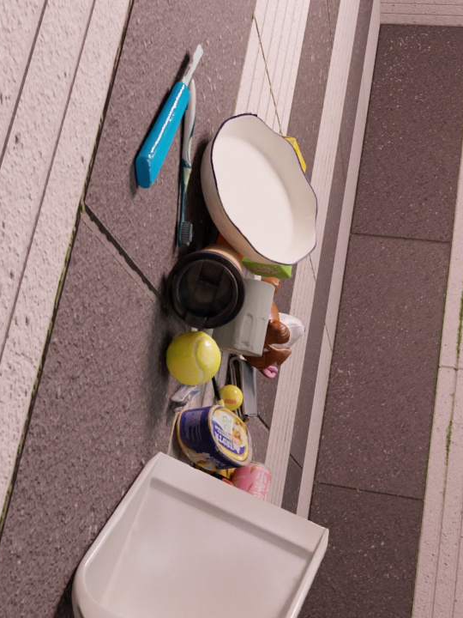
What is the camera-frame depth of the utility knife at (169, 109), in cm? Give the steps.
Opposite edges: (201, 45), (138, 185)
Real span across the line of sight ≈ 16.3 cm
Apparent span = √((201 − 138)² + (185 − 45)²) = 154 px
Focal length ≈ 790 px
Depth = focal length × real span ÷ apparent span = 790 × 16.3 ÷ 154 = 83.6 cm
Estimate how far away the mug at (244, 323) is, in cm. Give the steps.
Opposite edges: (249, 278), (233, 354)
Real span across the line of sight ≈ 11.0 cm
Apparent span = √((249 − 233)² + (354 − 278)²) = 78 px
Depth = focal length × real span ÷ apparent span = 790 × 11.0 ÷ 78 = 111.4 cm
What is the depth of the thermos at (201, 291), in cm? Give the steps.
Opposite edges: (211, 244), (211, 328)
Real span across the line of sight ≈ 10.1 cm
Apparent span = 328 − 244 = 84 px
Depth = focal length × real span ÷ apparent span = 790 × 10.1 ÷ 84 = 95.0 cm
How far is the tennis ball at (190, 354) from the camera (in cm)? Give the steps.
Opposite edges: (165, 358), (221, 358)
Real span across the line of sight ≈ 6.7 cm
Apparent span = 221 − 165 = 56 px
Depth = focal length × real span ÷ apparent span = 790 × 6.7 ÷ 56 = 94.5 cm
